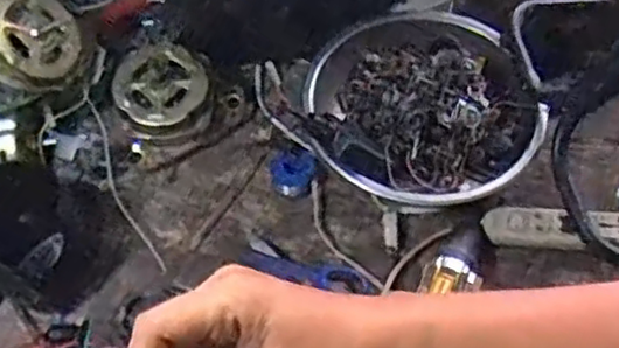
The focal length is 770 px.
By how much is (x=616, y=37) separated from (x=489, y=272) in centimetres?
41.3

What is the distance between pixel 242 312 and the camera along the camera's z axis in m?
0.372

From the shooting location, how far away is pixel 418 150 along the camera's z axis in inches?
36.42

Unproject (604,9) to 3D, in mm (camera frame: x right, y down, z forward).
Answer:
(411, -228, 1024)

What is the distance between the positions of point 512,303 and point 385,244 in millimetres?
507

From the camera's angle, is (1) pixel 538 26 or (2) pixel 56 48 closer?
(2) pixel 56 48

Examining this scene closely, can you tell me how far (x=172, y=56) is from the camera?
97.2 centimetres

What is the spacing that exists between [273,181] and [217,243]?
102 millimetres

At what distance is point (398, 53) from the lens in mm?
1030

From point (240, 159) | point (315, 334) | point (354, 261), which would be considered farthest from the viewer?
point (240, 159)

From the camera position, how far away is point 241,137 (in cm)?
102.3

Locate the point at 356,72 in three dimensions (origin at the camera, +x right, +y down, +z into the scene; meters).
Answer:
(0.064, -0.135, 1.029)

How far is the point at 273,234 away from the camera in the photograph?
3.088ft

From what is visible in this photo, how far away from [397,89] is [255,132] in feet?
0.634

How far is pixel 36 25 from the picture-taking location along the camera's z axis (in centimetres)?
89.8

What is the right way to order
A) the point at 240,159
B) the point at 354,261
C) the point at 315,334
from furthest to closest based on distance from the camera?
1. the point at 240,159
2. the point at 354,261
3. the point at 315,334

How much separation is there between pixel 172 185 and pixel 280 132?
147 mm

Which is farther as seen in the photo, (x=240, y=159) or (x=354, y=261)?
(x=240, y=159)

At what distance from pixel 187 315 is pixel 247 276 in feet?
0.110

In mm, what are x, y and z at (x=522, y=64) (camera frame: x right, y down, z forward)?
(280, -143, 986)

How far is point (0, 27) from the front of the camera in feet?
2.860

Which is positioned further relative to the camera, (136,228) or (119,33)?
(119,33)

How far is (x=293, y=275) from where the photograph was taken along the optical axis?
2.857 ft
